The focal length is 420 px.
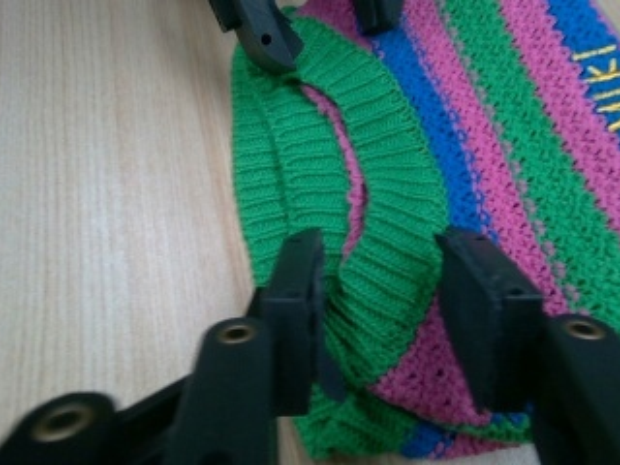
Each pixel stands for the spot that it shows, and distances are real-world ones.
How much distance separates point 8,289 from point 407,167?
11.0 centimetres

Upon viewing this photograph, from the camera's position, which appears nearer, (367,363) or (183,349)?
(367,363)

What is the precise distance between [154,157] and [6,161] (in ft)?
0.142

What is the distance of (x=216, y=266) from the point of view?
4.79 inches

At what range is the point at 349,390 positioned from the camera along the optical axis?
0.292 feet

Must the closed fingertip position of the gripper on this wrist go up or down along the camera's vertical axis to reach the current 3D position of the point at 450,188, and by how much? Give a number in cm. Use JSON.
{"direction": "up", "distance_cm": 1.8}

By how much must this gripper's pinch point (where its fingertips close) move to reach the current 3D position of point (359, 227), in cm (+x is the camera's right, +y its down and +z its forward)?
(-0.7, -0.8, -0.9)

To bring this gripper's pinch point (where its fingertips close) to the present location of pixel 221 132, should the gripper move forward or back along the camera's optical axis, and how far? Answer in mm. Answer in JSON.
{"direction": "forward", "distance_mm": 31}

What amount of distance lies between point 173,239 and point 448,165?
0.080 metres

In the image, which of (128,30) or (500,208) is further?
(128,30)

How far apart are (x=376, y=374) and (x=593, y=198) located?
0.218 ft

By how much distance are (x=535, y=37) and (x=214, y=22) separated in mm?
118

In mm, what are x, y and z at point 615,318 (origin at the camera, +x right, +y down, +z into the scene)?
(66, 19, 85)

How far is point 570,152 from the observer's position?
10.3 centimetres

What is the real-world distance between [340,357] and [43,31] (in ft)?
0.530

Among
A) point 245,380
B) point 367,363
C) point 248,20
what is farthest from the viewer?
point 248,20

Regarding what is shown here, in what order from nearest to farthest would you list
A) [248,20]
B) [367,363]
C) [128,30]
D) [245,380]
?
[245,380], [367,363], [248,20], [128,30]

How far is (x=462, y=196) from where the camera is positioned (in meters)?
0.104

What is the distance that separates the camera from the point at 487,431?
83 mm

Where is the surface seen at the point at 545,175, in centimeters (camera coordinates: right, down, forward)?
(6.0, -1.5, 10.2)

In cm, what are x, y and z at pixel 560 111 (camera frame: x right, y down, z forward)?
(6.9, -3.3, 11.0)

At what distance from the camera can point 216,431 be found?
4.9cm

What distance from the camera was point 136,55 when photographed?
15.8cm

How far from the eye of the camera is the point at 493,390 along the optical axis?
0.068 metres

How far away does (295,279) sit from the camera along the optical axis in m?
0.075

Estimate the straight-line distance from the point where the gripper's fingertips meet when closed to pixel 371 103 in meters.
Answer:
0.047

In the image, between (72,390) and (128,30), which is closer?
(72,390)
